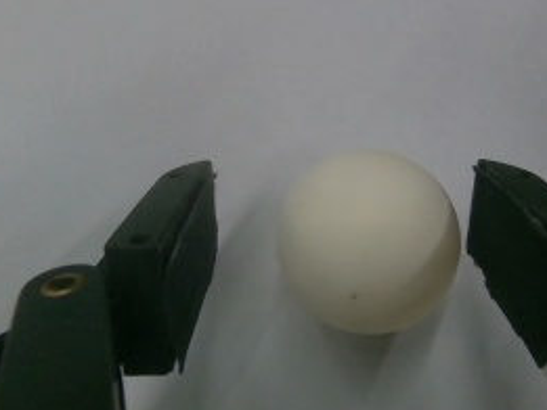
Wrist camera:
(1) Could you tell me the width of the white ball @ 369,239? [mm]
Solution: 37
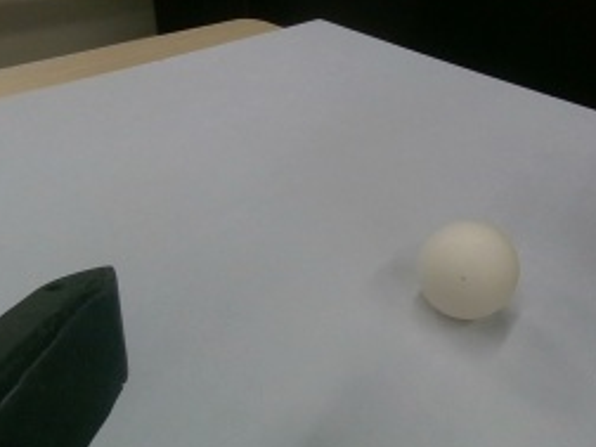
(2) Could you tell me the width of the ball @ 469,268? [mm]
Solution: 39
